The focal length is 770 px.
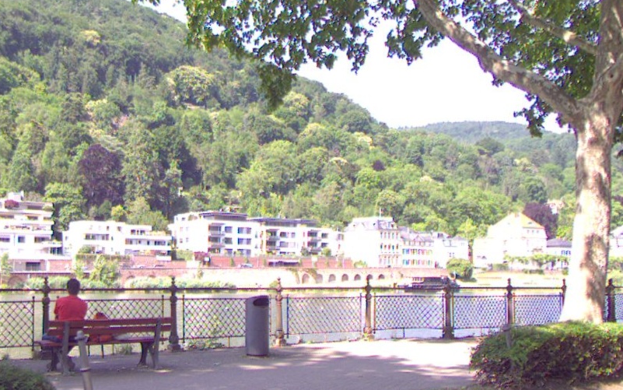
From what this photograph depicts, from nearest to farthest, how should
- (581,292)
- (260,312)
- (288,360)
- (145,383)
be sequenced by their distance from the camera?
(145,383)
(288,360)
(260,312)
(581,292)

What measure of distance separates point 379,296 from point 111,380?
901 cm

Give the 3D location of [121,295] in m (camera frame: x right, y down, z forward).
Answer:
(-3.28, 1.66, 12.91)

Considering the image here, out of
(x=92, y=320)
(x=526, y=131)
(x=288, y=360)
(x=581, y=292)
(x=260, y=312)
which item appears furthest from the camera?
(x=526, y=131)

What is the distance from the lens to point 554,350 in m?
10.4

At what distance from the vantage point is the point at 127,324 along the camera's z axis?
10740mm

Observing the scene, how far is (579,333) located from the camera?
35.3 feet

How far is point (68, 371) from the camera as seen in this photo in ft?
32.2

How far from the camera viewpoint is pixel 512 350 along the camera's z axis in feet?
32.2

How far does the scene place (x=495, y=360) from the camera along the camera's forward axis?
10014 millimetres

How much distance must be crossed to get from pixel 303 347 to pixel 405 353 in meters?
1.73

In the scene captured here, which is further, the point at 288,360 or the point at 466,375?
the point at 288,360

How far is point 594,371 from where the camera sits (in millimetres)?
11012

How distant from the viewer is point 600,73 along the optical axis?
48.5 feet

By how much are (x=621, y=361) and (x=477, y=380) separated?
2.83 meters

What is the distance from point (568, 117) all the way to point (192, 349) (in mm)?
7925

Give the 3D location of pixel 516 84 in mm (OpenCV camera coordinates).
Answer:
(3664, -1924, 15442)

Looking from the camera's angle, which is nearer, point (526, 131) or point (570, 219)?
point (570, 219)

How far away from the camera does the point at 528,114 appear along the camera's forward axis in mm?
27953

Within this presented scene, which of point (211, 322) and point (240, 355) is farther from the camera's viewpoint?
point (211, 322)

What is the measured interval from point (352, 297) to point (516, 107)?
13705 mm

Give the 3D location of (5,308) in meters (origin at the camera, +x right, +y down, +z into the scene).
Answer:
(-4.85, 1.72, 11.50)

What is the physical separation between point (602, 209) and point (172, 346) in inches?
318
